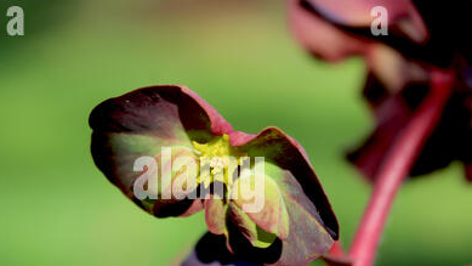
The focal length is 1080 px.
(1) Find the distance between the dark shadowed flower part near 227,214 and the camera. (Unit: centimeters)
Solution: ~9.9cm.
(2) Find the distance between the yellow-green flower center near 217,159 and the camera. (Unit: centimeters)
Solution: ~9.8cm.
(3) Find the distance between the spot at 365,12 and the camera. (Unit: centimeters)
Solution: ~11.6cm.
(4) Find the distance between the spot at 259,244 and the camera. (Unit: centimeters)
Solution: ~9.8cm.
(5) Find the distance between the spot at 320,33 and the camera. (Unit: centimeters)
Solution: ~12.9cm.
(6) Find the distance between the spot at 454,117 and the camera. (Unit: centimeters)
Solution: ~12.3cm.
